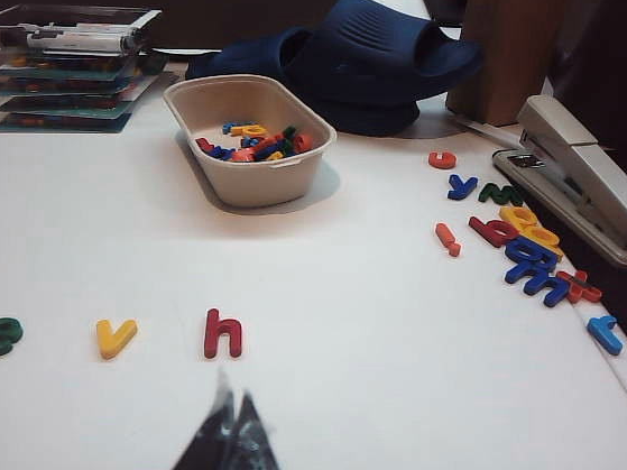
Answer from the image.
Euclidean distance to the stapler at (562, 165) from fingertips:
369 mm.
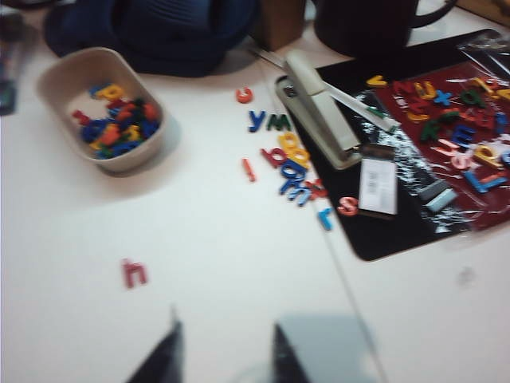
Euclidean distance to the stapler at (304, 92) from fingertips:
381 mm.
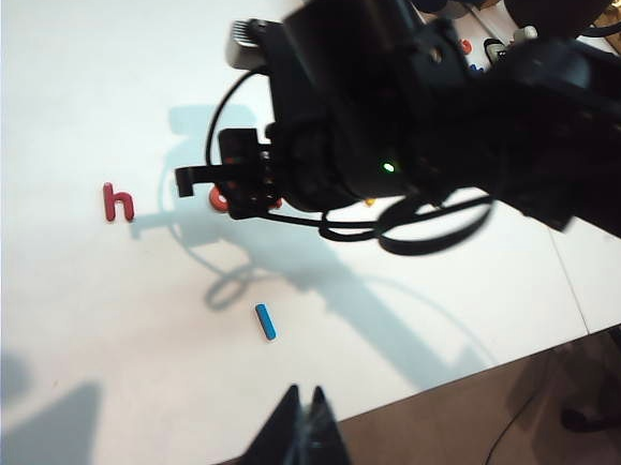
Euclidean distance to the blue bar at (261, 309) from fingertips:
336 mm.
